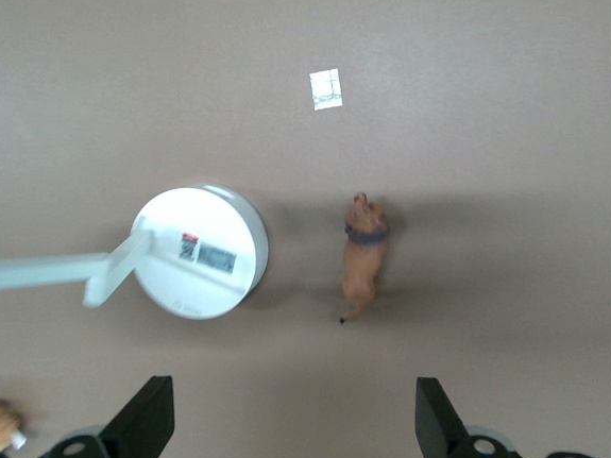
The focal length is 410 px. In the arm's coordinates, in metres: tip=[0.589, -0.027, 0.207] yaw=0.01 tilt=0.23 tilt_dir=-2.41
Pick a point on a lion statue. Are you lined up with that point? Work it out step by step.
Lion statue: pixel (361, 259)
Spot straight below the gripper: (345, 260)
Offset right in the image ≈ 0.013 m
Offset up in the image ≈ 0.003 m
Image right, in the arm's axes = (cos(yaw), sin(yaw)) = (cos(0.01), sin(0.01)) = (1.000, 0.010)
Image up, in the arm's axes = (-sin(yaw), cos(yaw)) = (-0.010, 1.000)
Move = offset right · image right + offset up · image up = 0.013 · (1.000, 0.010) + 0.003 · (-0.010, 1.000) = (0.013, 0.003) m
Target = tip + move = (0.589, -0.027) + (0.013, 0.003) = (0.602, -0.024) m
Length of the move = √(0.013² + 0.003²) = 0.013 m
Lined up (within 0.02 m)? 0.013 < 0.02, so yes
